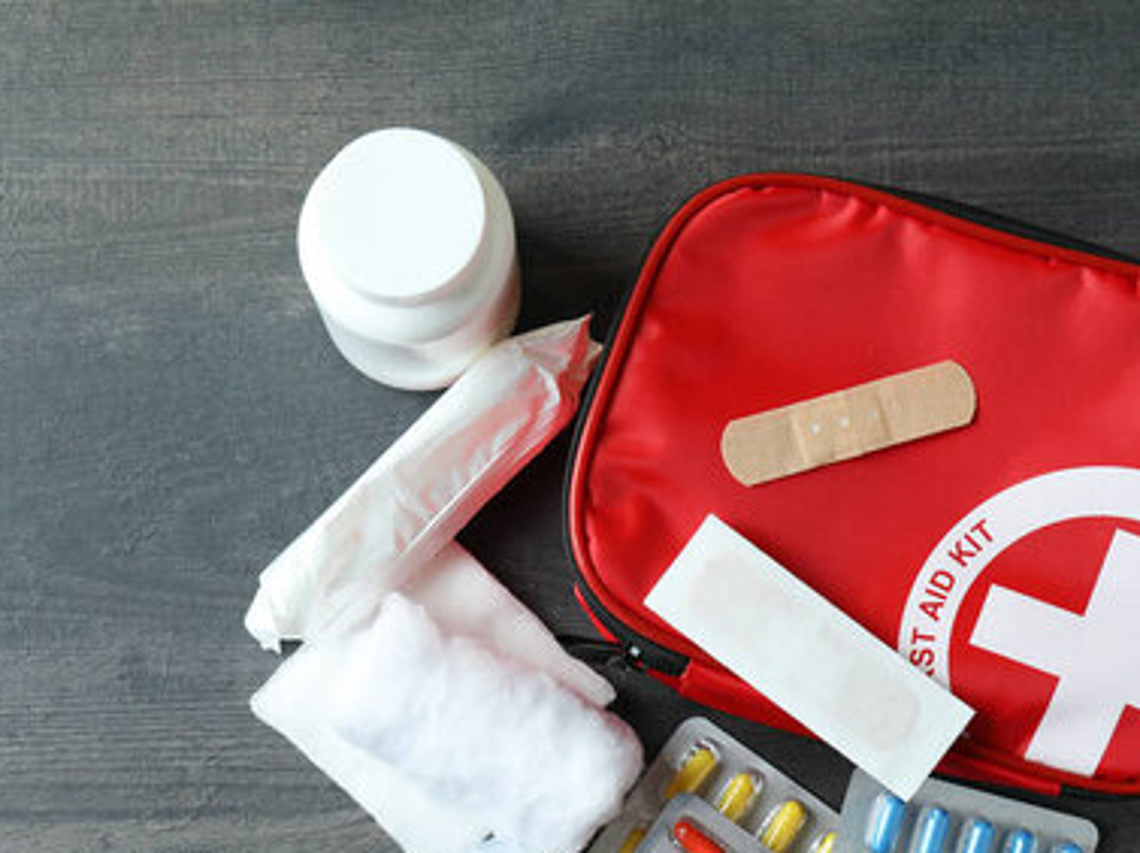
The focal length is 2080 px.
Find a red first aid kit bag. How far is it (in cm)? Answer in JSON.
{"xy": [984, 515], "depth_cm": 55.5}
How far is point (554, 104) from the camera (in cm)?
62.4
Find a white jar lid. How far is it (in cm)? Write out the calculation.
Pixel: (397, 213)
Opposite edges: (309, 231), (482, 198)
Span in pixels = √((482 - 309)² + (231 - 198)²) = 176 px
Physical span ≈ 4.7 cm
Depth = focal length × physical span / span in pixels = 2080 × 4.7 / 176 = 55.5 cm
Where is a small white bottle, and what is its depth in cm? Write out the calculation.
Pixel: (409, 258)
Opposite edges: (382, 131), (436, 388)
Span in pixels = √((436 - 382)² + (388 - 131)²) = 263 px
Physical span ≈ 7.1 cm
Depth = focal length × physical span / span in pixels = 2080 × 7.1 / 263 = 56.2 cm
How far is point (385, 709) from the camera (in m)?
0.576
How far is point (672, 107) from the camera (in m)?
0.623
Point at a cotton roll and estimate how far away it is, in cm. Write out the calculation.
Pixel: (482, 733)
Opposite edges: (346, 654), (618, 809)
Span in pixels = √((618 - 346)² + (809 - 654)²) = 313 px
Physical span ≈ 8.7 cm
Depth = focal length × physical span / span in pixels = 2080 × 8.7 / 313 = 57.8 cm
